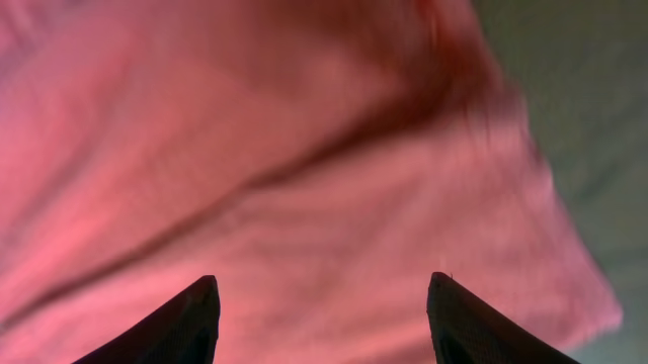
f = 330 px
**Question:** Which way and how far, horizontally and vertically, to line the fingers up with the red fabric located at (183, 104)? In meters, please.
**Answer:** left 0.066 m, up 0.039 m

